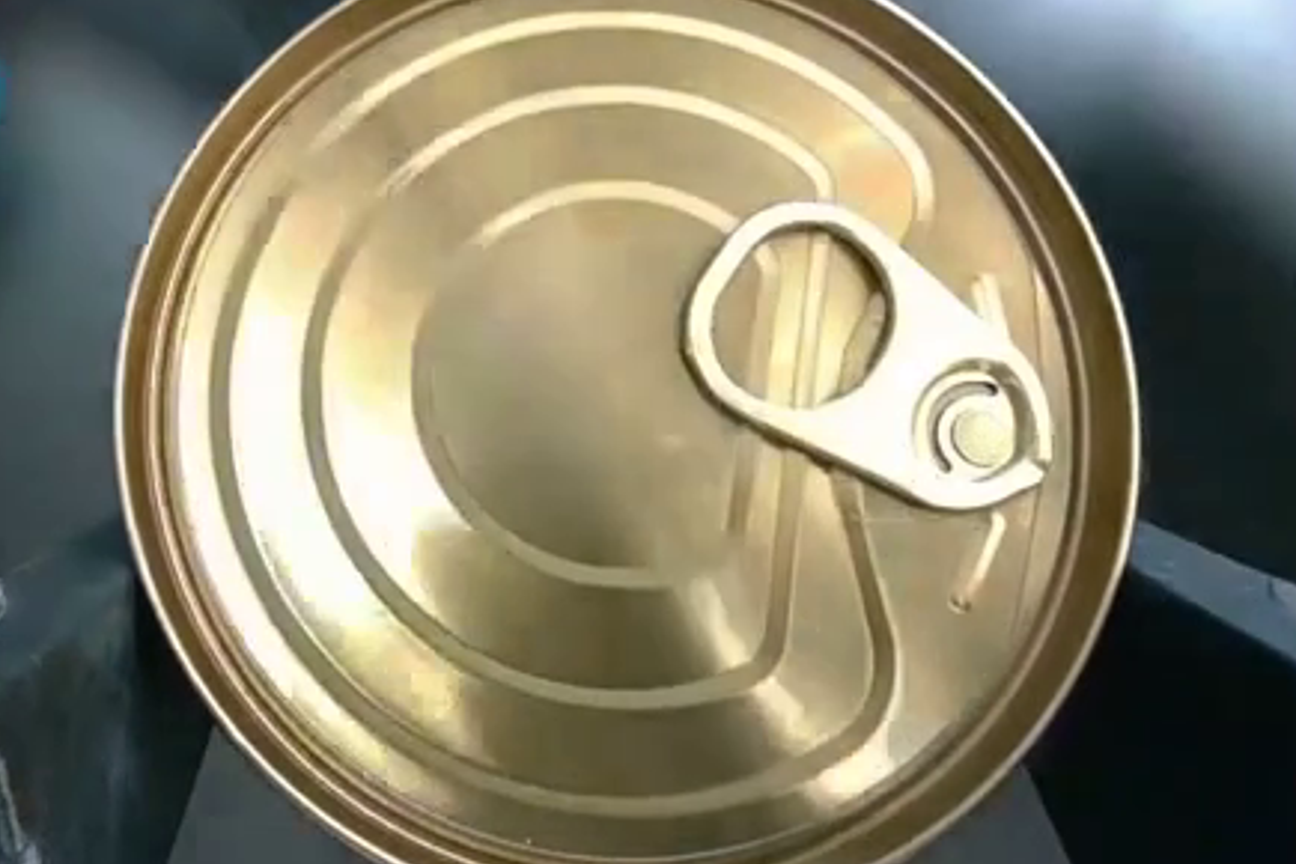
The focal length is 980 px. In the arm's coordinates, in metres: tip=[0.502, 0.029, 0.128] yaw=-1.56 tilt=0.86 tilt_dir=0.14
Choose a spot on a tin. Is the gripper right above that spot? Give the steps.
Tin: pixel (633, 412)
Where the gripper would land: (620, 513)
Error right in the image ≈ 0.003 m
Error up in the image ≈ -0.003 m
Image right, in the arm's axes = (cos(yaw), sin(yaw)) = (cos(-1.56), sin(-1.56)) = (0.011, -1.000)
Image up, in the arm's axes = (-sin(yaw), cos(yaw)) = (1.000, 0.011)
Move = error right * image right + error up * image up = 0.003 * (0.011, -1.000) + (-0.003) * (1.000, 0.011) = (-0.003, -0.003) m
Goal = tip + move = (0.502, 0.029) + (-0.003, -0.003) = (0.499, 0.026) m
Length of the move = sqrt((-0.003)^2 + (-0.003)^2) = 0.004 m
Lined up (within 0.02 m)? 0.004 < 0.02, so yes
